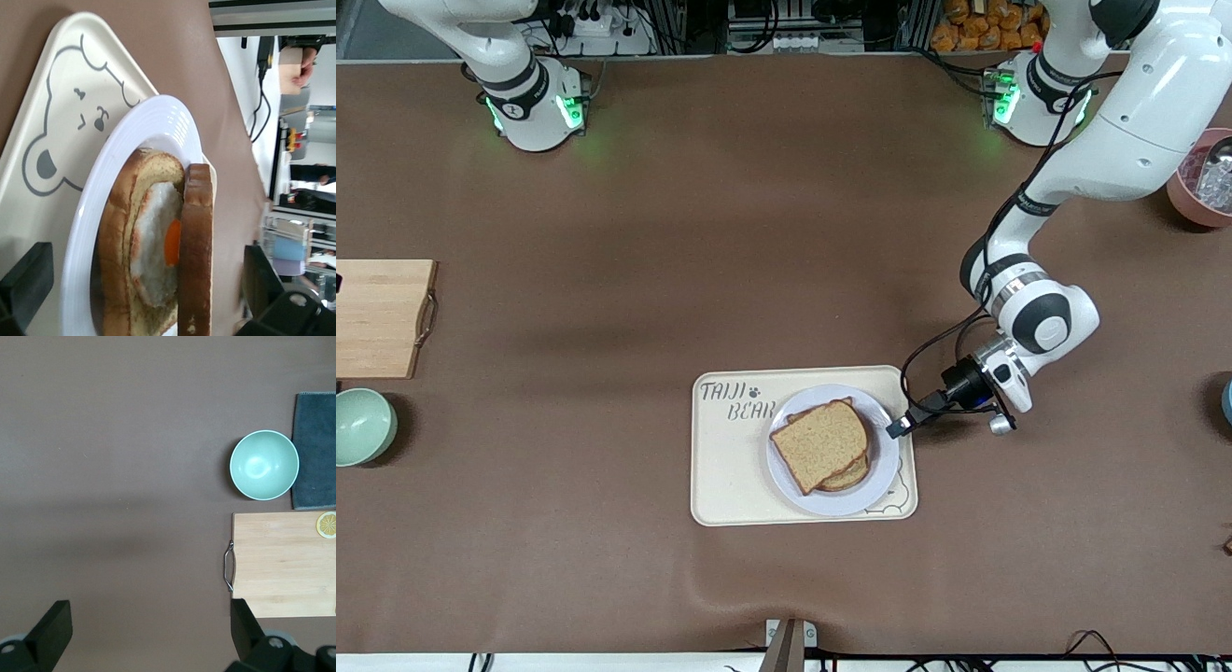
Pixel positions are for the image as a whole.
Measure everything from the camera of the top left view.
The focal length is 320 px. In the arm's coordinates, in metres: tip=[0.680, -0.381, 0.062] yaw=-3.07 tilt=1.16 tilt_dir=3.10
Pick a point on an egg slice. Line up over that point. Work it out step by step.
Egg slice: at (150, 257)
Spot straight below the gripper: (92, 248)
Offset right in the picture ≈ 0.042 m
Offset up in the picture ≈ -0.026 m
Picture right, in the arm's axes = (cos(yaw), sin(yaw)) = (cos(-3.07), sin(-3.07)) = (-0.997, -0.072)
Picture up, in the arm's axes = (-sin(yaw), cos(yaw)) = (0.072, -0.997)
Move = offset right × picture right + offset up × picture up = 0.042 × (-0.997, -0.072) + (-0.026) × (0.072, -0.997) = (-0.044, 0.023) m
Target = tip + move = (0.680, -0.381) + (-0.044, 0.023) = (0.636, -0.358) m
Length of the move = √((-0.044)² + 0.023²) = 0.050 m
Lined up already (within 0.02 m)? 0.050 ≥ 0.02, so no
